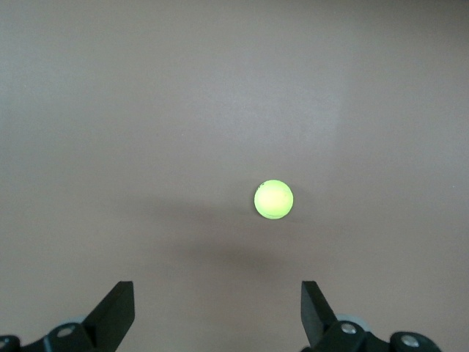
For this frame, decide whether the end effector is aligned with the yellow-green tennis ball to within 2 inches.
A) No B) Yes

A)

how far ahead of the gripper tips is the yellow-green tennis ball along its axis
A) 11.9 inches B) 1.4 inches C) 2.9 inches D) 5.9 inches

A)

